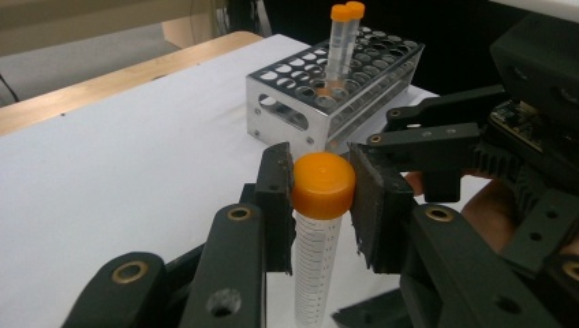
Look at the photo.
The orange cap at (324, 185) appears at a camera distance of 9.3 centimetres.
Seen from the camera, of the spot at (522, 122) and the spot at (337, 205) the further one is the spot at (522, 122).
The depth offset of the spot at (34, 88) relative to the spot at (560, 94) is 147.4 centimetres.
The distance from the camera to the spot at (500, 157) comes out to 12.5 centimetres.
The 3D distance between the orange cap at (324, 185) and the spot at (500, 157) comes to 8.6 centimetres.
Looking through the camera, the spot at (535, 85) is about 10.4 centimetres away.
